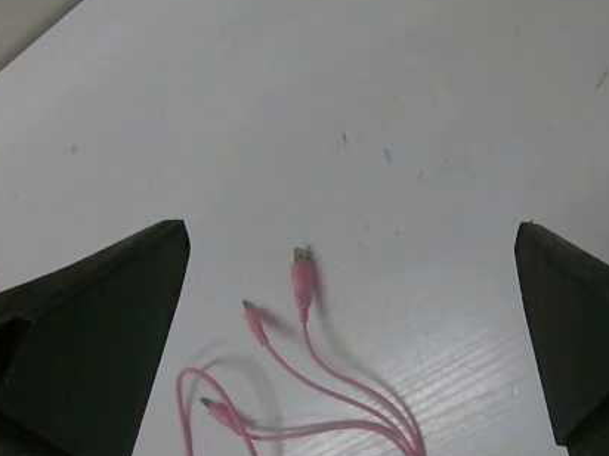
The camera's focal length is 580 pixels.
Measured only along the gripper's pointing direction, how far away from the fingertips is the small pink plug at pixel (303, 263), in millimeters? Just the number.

128

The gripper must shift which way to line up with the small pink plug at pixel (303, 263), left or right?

left

